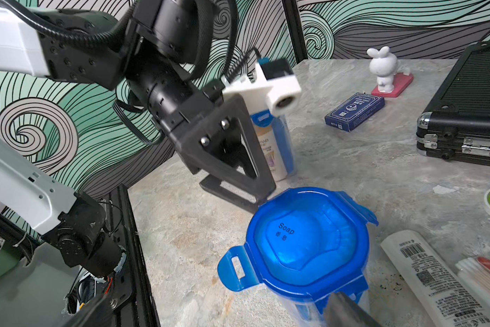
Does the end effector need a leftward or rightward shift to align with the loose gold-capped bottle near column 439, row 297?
right
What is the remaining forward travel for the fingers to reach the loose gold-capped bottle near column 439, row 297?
8.2 cm
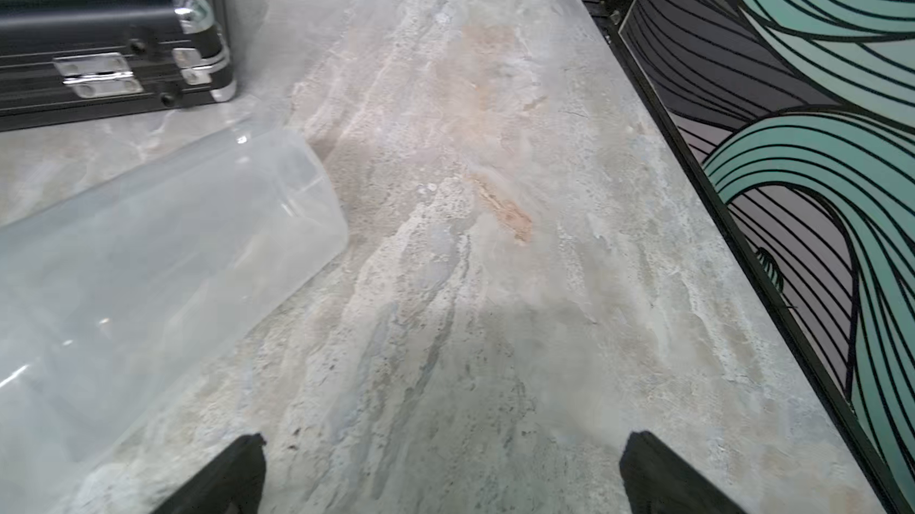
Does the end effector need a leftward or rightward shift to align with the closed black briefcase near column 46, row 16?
left
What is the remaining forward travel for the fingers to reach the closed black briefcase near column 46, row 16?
15.6 cm
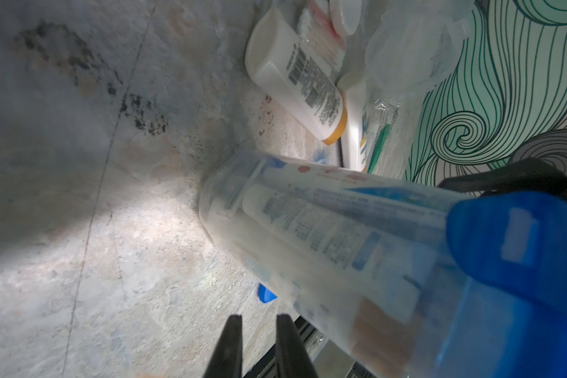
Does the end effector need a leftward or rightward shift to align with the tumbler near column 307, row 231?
right
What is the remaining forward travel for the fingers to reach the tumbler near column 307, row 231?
1.3 cm
